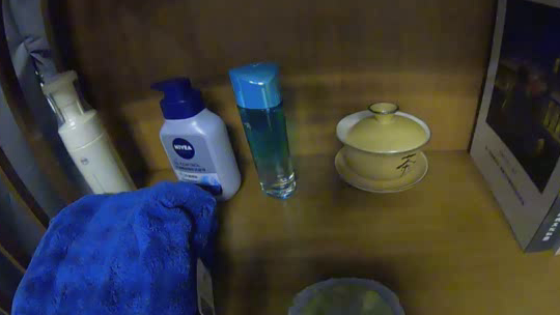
Operator: Depth reading at the dark blue pump at (198,143)?
Robot: The distance between the lens and the dark blue pump at (198,143) is 29.4 cm.
Operator: I want to know how far the wooden countertop at (509,298) is from the saucer at (382,185).
Robot: The estimated distance from the saucer at (382,185) to the wooden countertop at (509,298) is 15.4 cm.
Operator: How far is the folded blue towel at (115,288) from where the picture was taken?
Robot: The distance between the lens and the folded blue towel at (115,288) is 17.2 cm.
